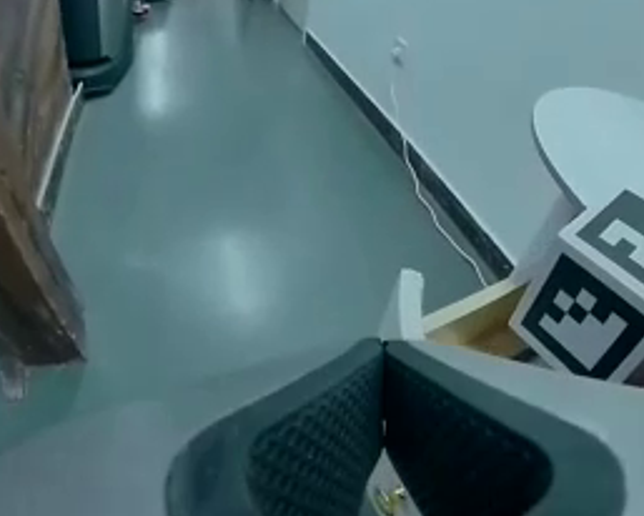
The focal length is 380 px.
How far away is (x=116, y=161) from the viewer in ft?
4.326

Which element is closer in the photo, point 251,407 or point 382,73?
point 251,407

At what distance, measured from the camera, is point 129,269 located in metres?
1.049

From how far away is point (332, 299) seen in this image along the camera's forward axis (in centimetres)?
108.0

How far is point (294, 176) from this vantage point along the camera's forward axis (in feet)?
4.614

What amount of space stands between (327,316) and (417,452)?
95.1cm

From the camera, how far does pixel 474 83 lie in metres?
1.049

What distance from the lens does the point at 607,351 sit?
150 millimetres

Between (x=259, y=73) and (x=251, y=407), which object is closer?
(x=251, y=407)

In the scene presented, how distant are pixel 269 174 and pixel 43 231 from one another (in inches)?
32.46

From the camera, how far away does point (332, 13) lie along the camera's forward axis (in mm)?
1899

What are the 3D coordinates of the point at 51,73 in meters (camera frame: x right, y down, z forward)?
(-0.978, -0.583, 1.102)

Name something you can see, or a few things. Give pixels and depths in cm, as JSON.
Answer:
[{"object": "drawer", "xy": [467, 316], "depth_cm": 34.9}]

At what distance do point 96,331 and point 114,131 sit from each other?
90.9cm

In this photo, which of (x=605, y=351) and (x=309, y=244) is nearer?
(x=605, y=351)

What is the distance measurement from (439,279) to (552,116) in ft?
2.749

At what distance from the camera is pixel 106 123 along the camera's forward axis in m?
1.458

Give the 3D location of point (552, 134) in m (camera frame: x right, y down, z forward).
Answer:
(0.233, -0.117, 0.324)
